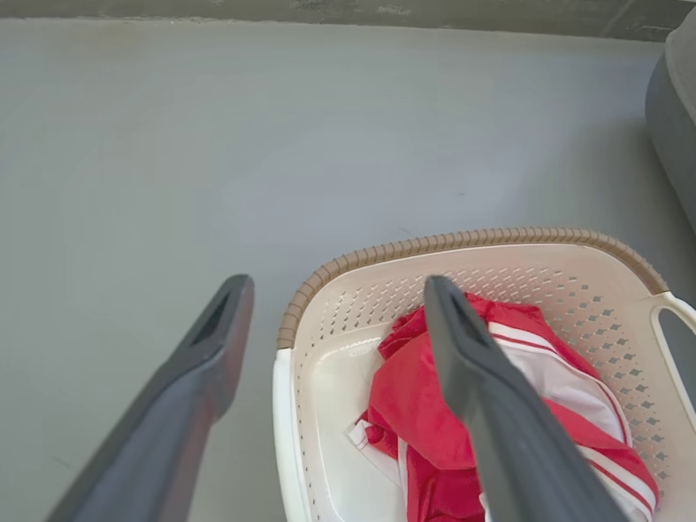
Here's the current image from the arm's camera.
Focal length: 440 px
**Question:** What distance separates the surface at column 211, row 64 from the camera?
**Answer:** 0.491m from the camera.

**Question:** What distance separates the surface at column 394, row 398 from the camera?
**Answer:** 0.342m from the camera.

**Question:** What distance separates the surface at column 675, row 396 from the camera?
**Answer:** 0.314m from the camera.

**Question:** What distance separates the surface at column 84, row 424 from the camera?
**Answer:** 0.331m from the camera.

